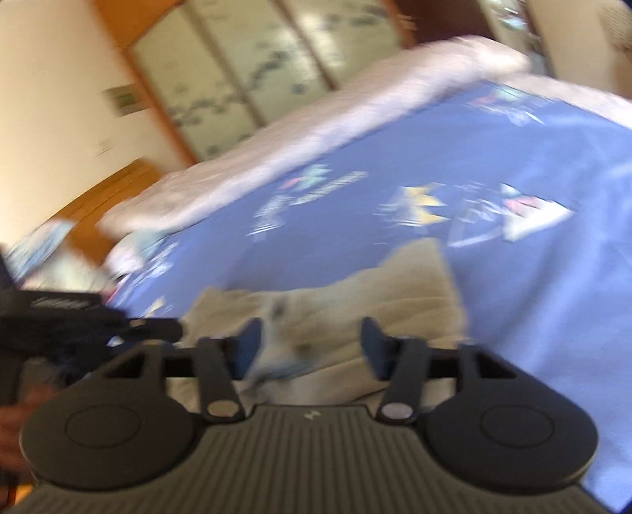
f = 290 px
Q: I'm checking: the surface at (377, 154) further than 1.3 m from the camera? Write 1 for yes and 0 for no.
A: 0
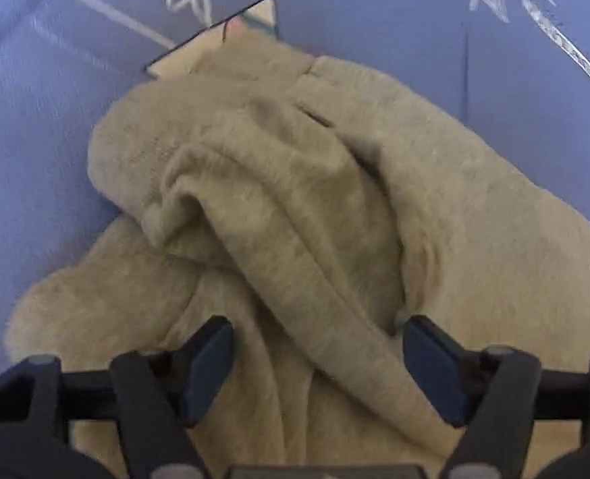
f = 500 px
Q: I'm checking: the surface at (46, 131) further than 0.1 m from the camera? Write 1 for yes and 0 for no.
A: 1
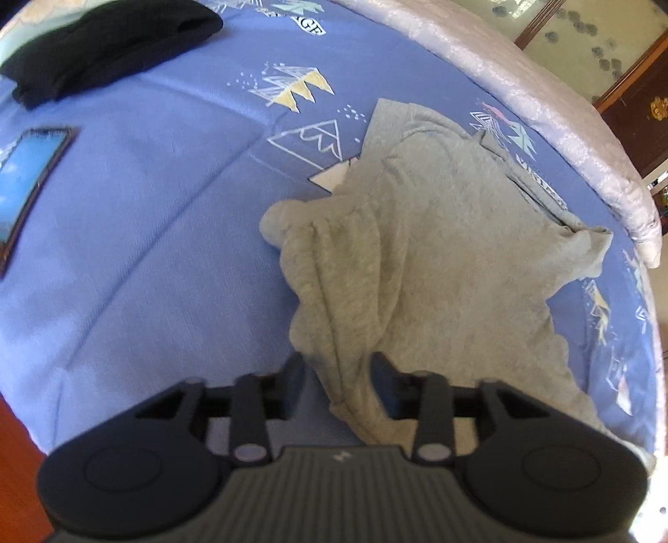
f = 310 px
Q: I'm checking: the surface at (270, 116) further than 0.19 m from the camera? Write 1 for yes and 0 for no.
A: 1
